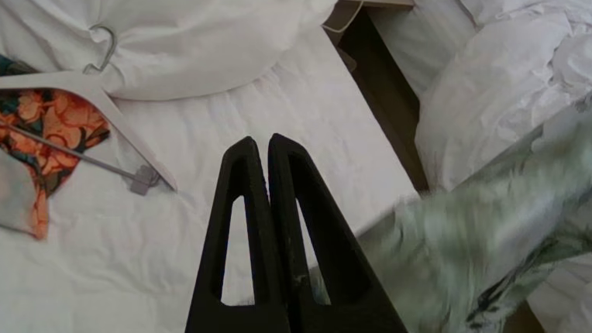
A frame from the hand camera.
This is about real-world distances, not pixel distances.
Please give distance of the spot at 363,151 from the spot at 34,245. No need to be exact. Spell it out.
sixty-seven centimetres
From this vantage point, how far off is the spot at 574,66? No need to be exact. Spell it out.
one hundred forty-two centimetres
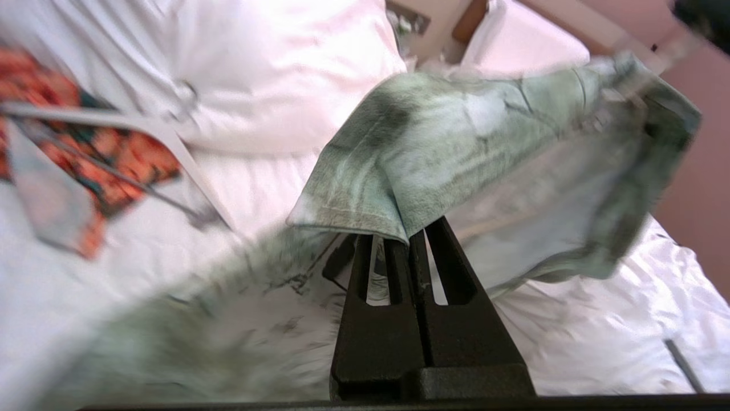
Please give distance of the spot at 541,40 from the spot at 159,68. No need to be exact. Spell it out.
one hundred seventy-six centimetres
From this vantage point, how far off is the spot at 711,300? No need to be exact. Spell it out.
one hundred twenty-three centimetres
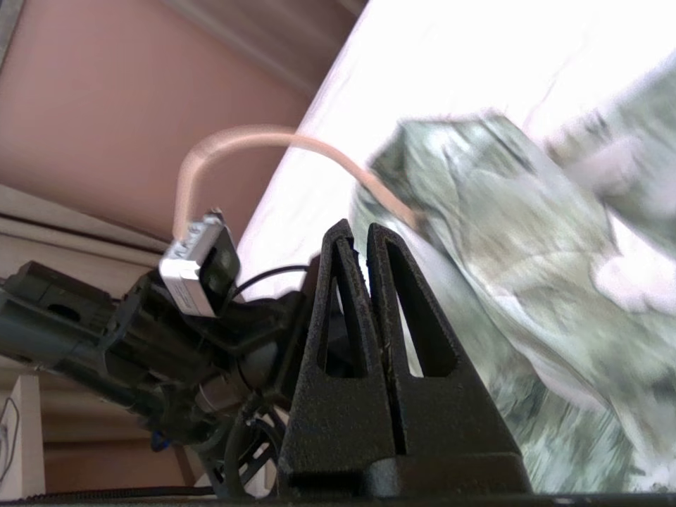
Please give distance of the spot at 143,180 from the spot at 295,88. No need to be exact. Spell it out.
sixty-seven centimetres
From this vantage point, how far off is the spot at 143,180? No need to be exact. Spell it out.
one hundred sixty centimetres
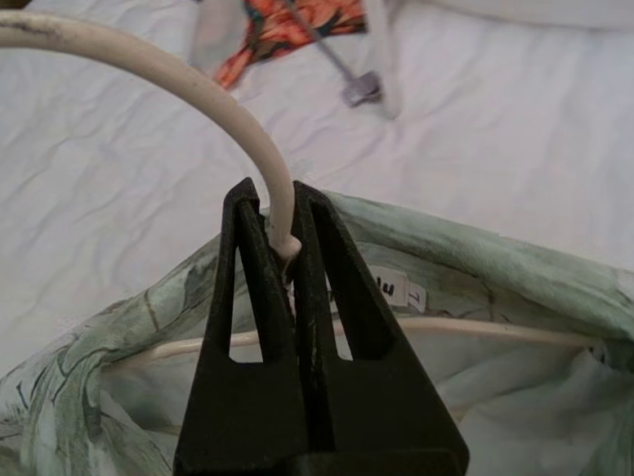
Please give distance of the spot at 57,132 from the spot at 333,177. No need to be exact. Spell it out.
thirty-nine centimetres
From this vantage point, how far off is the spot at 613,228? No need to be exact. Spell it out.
fifty-nine centimetres
